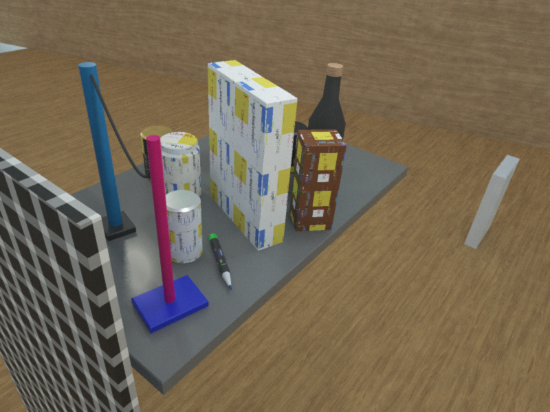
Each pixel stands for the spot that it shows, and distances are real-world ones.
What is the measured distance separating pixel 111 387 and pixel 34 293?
157mm

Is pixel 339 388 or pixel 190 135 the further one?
pixel 339 388

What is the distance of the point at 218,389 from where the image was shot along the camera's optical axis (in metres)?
1.591

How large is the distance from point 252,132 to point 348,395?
1245 mm

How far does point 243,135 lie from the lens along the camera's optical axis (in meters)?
0.758

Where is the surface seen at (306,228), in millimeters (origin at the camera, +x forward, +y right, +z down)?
(887, 65, 46)

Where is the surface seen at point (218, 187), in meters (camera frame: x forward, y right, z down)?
(0.917, -0.118, -0.038)

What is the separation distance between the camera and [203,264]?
31.18 inches

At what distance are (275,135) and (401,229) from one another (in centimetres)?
192.1

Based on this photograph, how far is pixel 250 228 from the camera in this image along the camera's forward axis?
2.732 ft

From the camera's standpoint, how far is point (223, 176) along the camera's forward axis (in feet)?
2.884

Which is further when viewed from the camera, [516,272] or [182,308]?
[516,272]

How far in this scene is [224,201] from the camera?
91.1 cm

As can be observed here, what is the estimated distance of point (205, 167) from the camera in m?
1.076

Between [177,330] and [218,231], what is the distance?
250 mm

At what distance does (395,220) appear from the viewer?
8.322 feet

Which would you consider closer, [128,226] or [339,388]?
[128,226]

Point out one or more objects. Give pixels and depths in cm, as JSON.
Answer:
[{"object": "marker", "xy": [220, 259], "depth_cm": 78.1}, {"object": "can", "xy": [184, 226], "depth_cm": 73.7}, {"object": "jar", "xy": [181, 162], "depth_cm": 87.7}, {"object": "box", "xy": [316, 178], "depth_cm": 82.1}]
